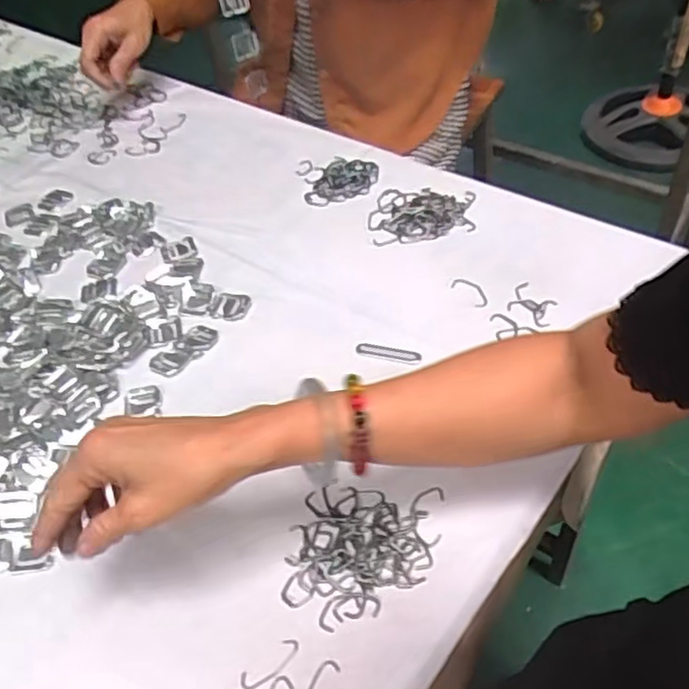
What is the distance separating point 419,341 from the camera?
57.4 cm

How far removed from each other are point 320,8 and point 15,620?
77.7 cm

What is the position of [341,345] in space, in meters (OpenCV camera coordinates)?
(0.000, 0.005, 0.584)

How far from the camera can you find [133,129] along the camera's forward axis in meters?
0.890

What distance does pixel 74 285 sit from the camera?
2.257ft

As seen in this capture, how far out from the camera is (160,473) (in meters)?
0.353

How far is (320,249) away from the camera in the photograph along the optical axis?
2.230 ft

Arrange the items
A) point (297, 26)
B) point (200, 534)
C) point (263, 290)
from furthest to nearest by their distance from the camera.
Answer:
1. point (297, 26)
2. point (263, 290)
3. point (200, 534)

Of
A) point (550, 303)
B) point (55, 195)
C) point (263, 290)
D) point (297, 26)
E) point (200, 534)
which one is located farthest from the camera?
point (297, 26)

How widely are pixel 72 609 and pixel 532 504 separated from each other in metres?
0.328

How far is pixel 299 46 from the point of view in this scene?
0.972m

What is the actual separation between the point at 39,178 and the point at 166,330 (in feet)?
1.100

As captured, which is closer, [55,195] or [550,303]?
[550,303]

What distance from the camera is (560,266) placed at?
0.606m

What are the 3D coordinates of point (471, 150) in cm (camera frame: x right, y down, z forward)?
(29.9, -43.4, 152.6)

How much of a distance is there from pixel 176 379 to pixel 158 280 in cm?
12.6

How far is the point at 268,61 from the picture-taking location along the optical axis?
3.359 feet

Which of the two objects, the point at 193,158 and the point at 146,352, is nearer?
the point at 146,352

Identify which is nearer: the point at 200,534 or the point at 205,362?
the point at 200,534

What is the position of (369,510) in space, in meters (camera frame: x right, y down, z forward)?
(0.020, 0.123, 0.465)

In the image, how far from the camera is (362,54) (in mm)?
910

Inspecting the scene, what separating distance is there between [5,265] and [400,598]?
547 mm

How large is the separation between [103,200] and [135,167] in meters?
0.076
